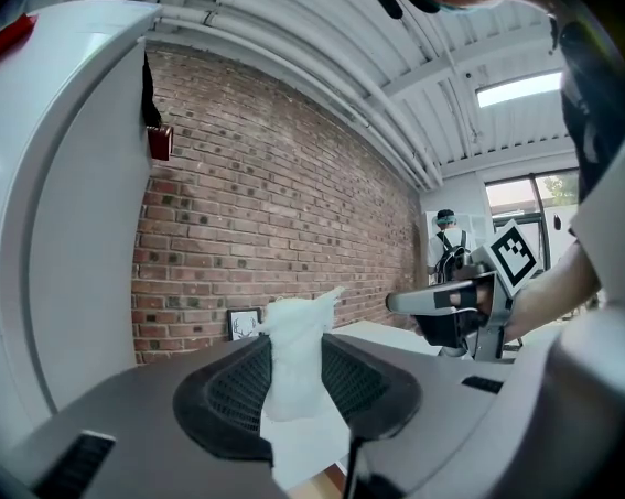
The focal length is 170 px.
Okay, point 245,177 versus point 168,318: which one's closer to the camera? point 168,318
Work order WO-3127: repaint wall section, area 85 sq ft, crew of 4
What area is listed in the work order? 85 sq ft
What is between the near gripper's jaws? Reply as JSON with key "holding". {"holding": "white tissue-like material"}
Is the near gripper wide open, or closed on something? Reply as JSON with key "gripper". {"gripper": "closed on something"}
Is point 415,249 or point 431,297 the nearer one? point 431,297
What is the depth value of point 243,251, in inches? 28.1 inches
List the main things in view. brick wall, white tissue-like item, grippers, person with backpack, windows, ceiling light
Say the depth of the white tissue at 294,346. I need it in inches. 3.5 inches
